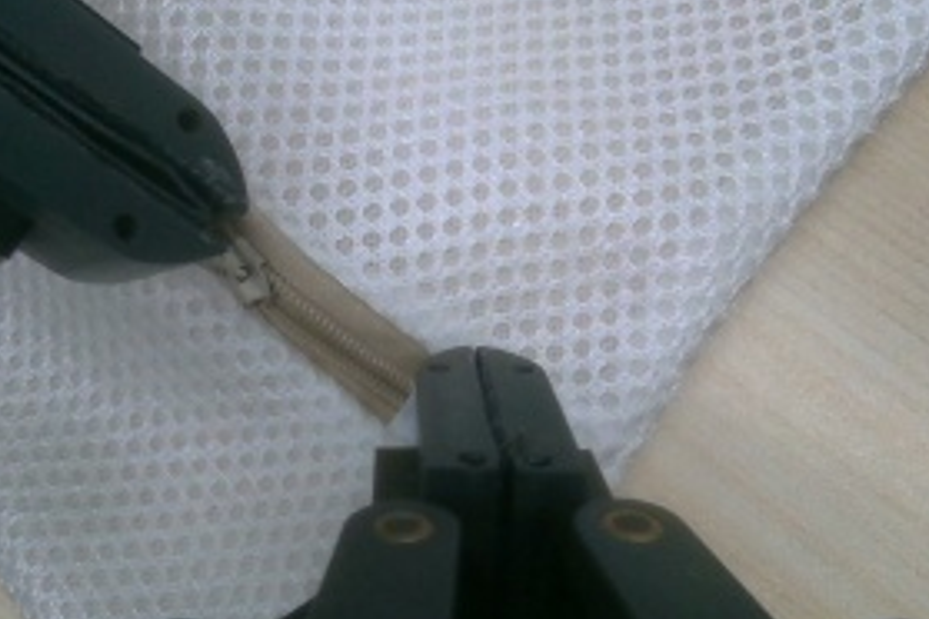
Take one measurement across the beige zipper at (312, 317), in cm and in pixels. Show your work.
Physical size ≈ 1.3 cm
Opposite edges: (290, 344), (342, 283)
Size in the image = √((342 - 290)² + (344 - 283)²) = 80 px
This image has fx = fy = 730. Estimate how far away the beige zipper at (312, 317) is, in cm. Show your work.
Distance = focal length × physical size / size in the image = 730 × 1.3 / 80 = 11.9 cm
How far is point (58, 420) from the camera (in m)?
0.122
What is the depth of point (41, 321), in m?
0.125
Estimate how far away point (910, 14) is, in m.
0.110
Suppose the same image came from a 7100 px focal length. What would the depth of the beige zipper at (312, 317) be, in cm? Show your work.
Distance = focal length × physical size / size in the image = 7100 × 1.3 / 80 = 115.4 cm
